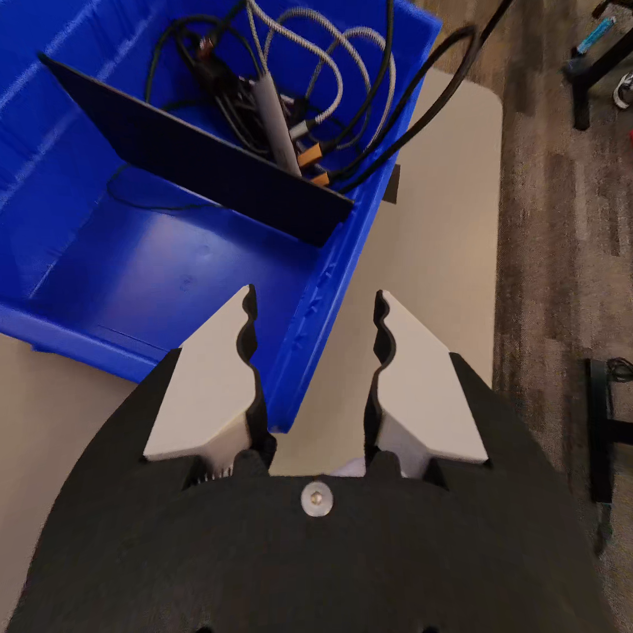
So how far away from us is the surface at (3, 427) in this picture?

~7.1in

Straight-line distance, the slim grey bar seen at (274, 113) to the surface at (183, 246)?

~5.0in

In three-dimensional space, how far apart are the dark divider panel seen at (192, 154) and the surface at (619, 173)?

~87.7in

The blue plastic bin seen at (328, 308) — depth?

~5.3in

Any idea how far the blue plastic bin seen at (328, 308) is from the surface at (3, 427)?

~9.3in

